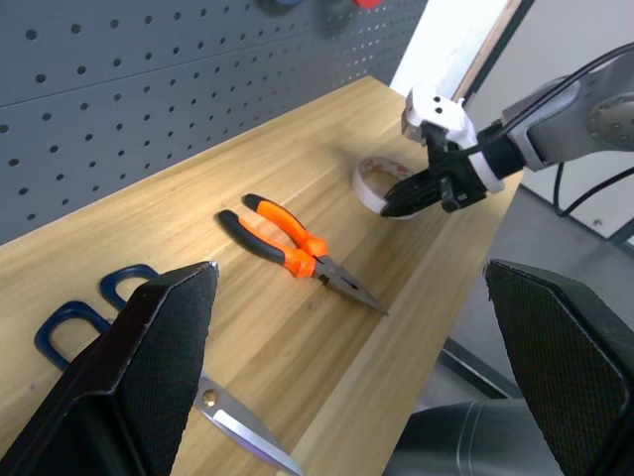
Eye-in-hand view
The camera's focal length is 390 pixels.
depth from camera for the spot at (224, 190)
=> 0.342 meters.
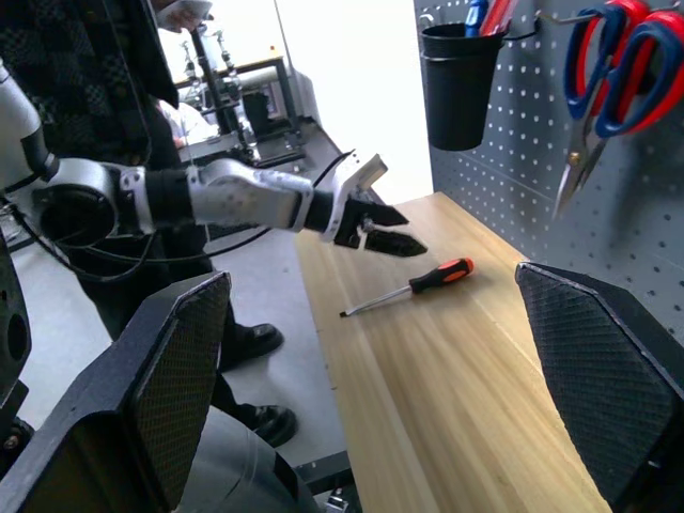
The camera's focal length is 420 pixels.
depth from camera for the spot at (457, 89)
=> 0.423 meters.
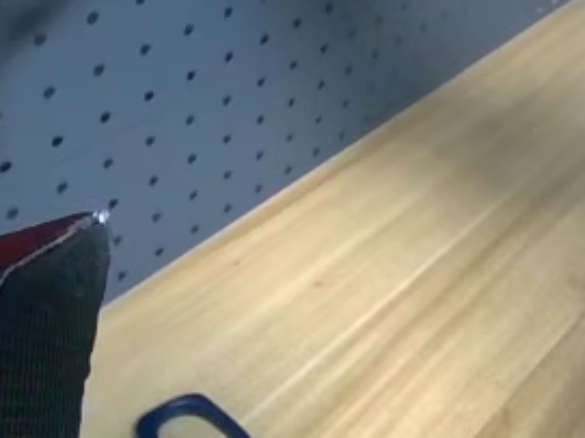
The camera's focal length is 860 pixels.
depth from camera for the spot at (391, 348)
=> 0.401 meters.
